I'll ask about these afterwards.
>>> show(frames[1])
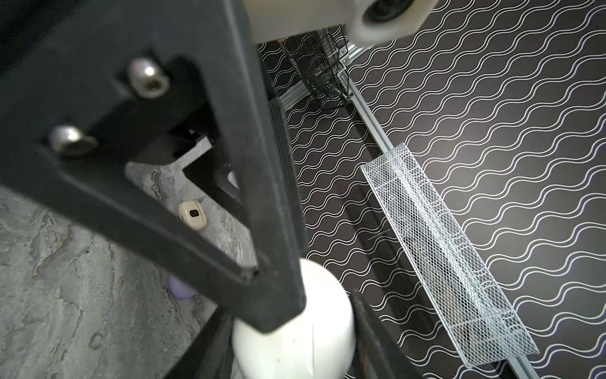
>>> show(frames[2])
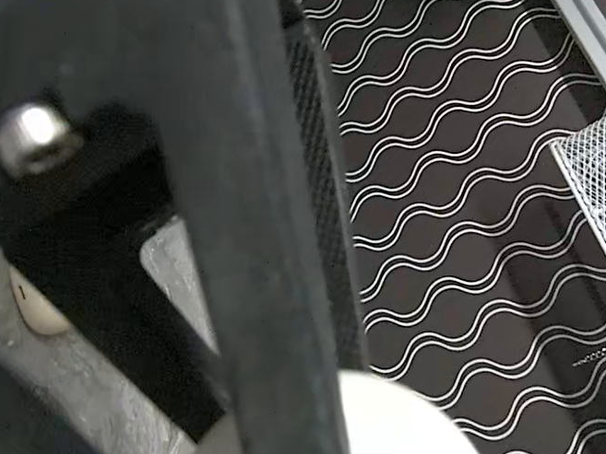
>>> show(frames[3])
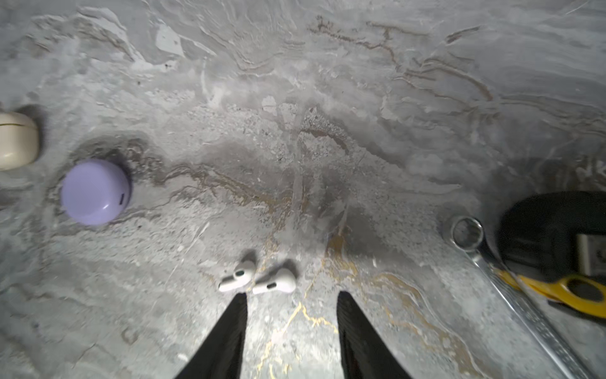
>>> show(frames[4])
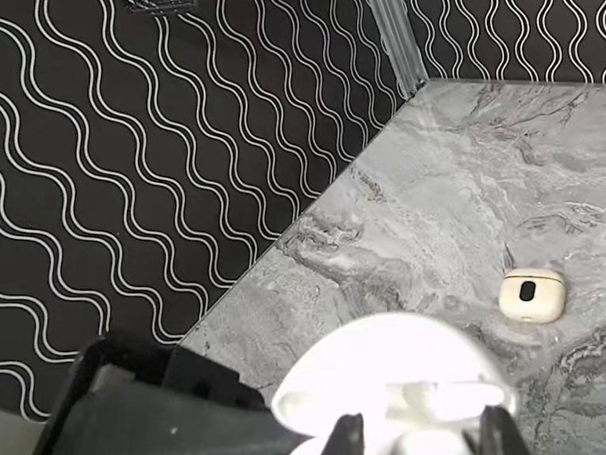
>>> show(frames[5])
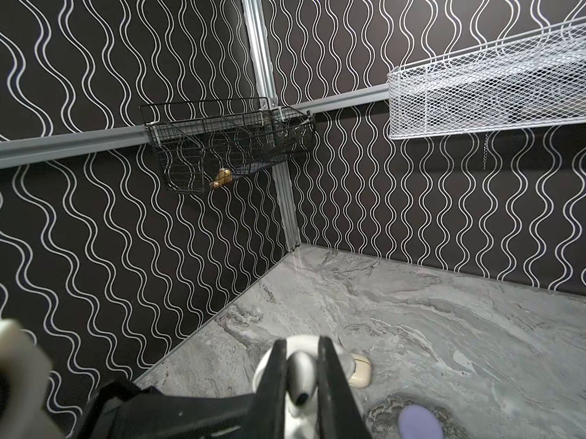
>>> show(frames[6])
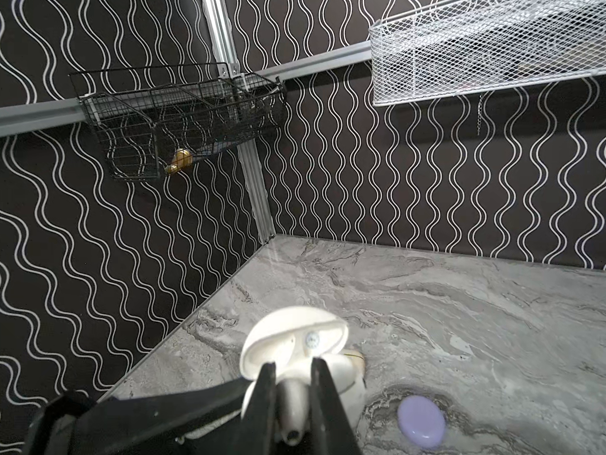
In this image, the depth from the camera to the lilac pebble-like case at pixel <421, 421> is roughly thirty-two centimetres.
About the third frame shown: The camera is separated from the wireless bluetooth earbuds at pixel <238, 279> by fifteen centimetres.
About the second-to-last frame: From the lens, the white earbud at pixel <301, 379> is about seven centimetres away.
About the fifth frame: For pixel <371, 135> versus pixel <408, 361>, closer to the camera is pixel <408, 361>.
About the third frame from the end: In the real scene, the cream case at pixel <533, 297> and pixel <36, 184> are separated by forty-six centimetres, point to point.
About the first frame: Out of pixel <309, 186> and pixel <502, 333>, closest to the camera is pixel <502, 333>.
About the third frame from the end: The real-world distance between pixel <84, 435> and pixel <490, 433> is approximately ten centimetres.
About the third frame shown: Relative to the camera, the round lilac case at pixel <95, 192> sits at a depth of sixteen centimetres.
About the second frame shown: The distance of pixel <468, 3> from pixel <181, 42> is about sixty-nine centimetres.
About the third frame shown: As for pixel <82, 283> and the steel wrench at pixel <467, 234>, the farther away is pixel <82, 283>.
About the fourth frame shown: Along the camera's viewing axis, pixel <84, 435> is fifteen centimetres out.
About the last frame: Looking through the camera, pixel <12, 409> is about thirty-eight centimetres away.
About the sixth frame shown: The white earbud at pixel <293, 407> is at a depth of nine centimetres.
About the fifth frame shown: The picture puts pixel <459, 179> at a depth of fifty-two centimetres.
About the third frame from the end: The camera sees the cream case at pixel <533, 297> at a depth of forty-one centimetres.
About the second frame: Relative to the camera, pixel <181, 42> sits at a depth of five centimetres.
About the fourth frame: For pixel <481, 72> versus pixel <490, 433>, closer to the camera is pixel <490, 433>.
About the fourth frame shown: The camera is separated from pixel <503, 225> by fifty-one centimetres.
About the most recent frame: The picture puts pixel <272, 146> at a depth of seventy-four centimetres.
